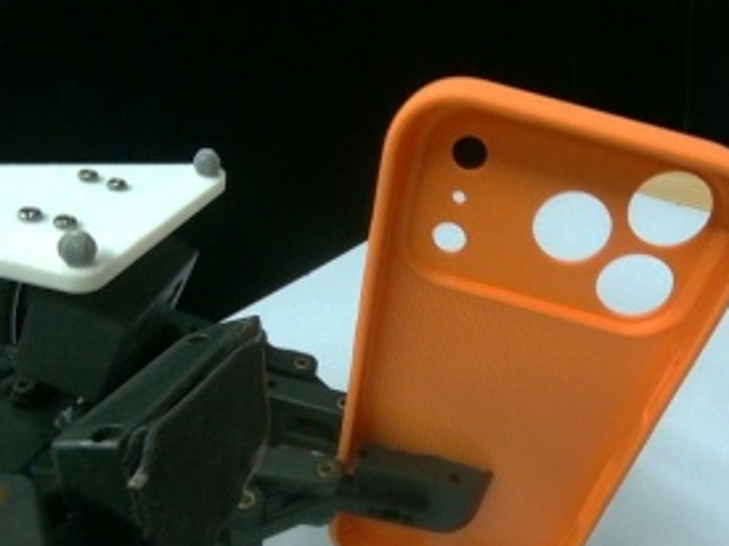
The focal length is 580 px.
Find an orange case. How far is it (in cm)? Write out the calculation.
Location: (515, 380)
Endpoints: (361, 305), (673, 390)
Span in pixels = √((673 - 361)² + (390 - 305)²) = 323 px
Actual span ≈ 7.8 cm
Distance = focal length × actual span / span in pixels = 580 × 7.8 / 323 = 14.0 cm
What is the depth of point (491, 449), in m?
0.16
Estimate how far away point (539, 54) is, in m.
1.47
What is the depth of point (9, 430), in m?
0.14
